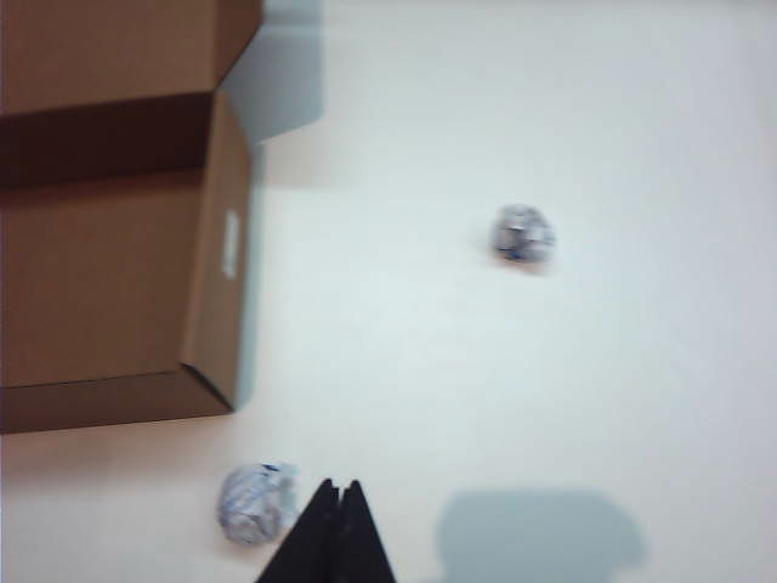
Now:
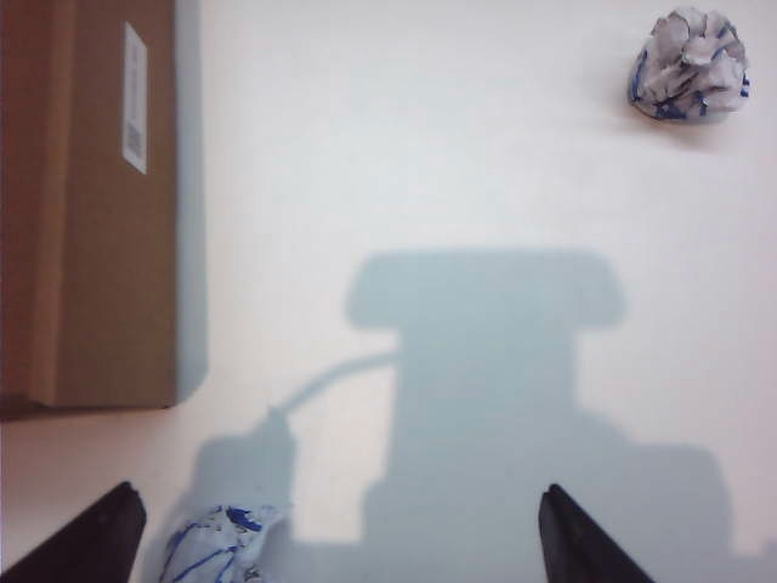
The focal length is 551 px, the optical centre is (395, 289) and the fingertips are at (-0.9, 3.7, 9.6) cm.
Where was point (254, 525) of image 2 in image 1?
[276, 468]
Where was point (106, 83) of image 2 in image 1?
[220, 234]
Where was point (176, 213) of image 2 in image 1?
[244, 307]
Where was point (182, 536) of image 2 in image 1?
[237, 471]
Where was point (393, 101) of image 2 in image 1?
[365, 248]
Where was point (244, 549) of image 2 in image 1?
[271, 476]
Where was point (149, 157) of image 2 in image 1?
[236, 272]
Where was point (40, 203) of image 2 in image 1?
[190, 282]
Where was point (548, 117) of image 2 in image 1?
[450, 258]
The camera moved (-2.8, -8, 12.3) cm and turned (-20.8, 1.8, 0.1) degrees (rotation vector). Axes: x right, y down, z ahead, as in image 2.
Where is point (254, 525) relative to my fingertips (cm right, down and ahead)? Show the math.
Match in image 1: (276, 468)
Lens distortion: small
Without the rotation = (276, 468) rotated by (20.8, -1.8, -0.1) degrees = (264, 263)
Parallax in y = 263 − 525 = -262 px
Pixels from centre = 263 − 289 = -26 px
Depth = (focal length × move down − pixels from centre × move ahead) / parallax = (551 × (-8) − (-26) × 12.3) / (-262) = (-4408 − (-319.8)) / (-262) = -4088.2 / (-262) = 15.6 cm
Right of the camera = (x − centre x) × depth / focal length = (254 − 395) × 15.6 / 551 = -4.0 cm
Down from the camera = (y − centre y) × depth / focal length = (525 − 289) × 15.6 / 551 = 6.7 cm
Offset = (right, down, depth) − fingertips = (-4.0, 6.7, 15.6) − (-0.9, 3.7, 9.6) = (-3.1, 3.0, 6.0) cm
Between the fingers? no
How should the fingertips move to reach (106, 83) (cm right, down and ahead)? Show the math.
Match in image 1: (220, 234)
Lens distortion: small
Without the rotation = (220, 234) rotated by (20.8, -1.8, -0.1) degrees = (179, 13)
Parallax in x = 179 − 106 = 73 px
Pixels from centre = 179 − 395 = -216 px
Depth = (focal length × move right − pixels from centre × move ahead) / parallax = (551 × (-2.8) − (-216) × 12.3) / 73 = (-1542.8 − (-2656.8)) / 73 = 1114 / 73 = 15.3 cm
Right of the camera = (x − centre x) × depth / focal length = (106 − 395) × 15.3 / 551 = -8.0 cm
Down from the camera = (y − centre y) × depth / focal length = (83 − 289) × 15.3 / 551 = -5.7 cm
Offset = (right, down, depth) − fingertips = (-8.0, -5.7, 15.3) − (-0.9, 3.7, 9.6) = (-7.1, -9.4, 5.7) cm
Between the fingers? no
